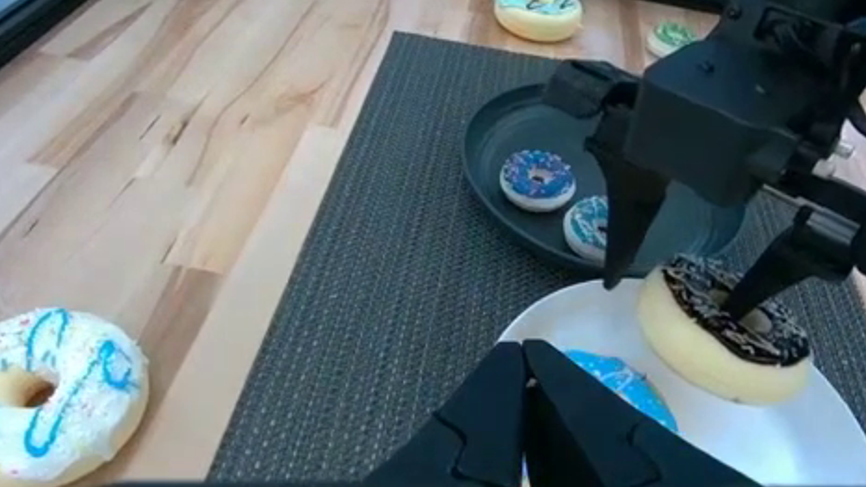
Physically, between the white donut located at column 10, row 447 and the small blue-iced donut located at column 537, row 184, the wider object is the white donut.
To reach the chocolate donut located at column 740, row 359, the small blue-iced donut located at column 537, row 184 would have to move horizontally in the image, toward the right.
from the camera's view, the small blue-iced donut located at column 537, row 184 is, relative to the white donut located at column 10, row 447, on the right.
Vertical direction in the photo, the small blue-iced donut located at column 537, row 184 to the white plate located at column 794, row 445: down.
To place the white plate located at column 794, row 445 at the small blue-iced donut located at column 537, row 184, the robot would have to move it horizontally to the left in the image.
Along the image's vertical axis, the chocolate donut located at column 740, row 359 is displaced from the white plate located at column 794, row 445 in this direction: up.
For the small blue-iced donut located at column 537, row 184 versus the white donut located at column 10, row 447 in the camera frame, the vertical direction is up.
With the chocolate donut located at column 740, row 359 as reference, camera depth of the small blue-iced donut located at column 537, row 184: farther.
